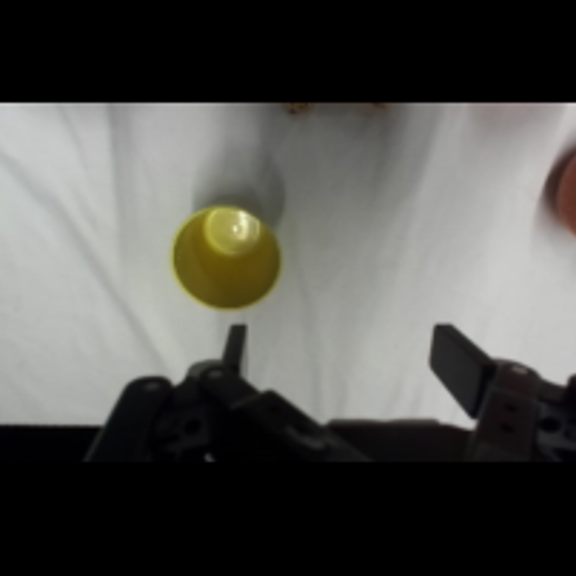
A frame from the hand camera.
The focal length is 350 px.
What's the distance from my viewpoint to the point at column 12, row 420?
Approx. 40.4 centimeters.
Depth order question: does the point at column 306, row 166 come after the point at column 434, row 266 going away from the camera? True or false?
False.
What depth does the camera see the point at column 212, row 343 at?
Approx. 37.2 centimeters.
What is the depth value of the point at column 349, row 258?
Approx. 33.8 centimeters.
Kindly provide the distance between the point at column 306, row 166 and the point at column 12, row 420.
Approx. 44.5 centimeters.
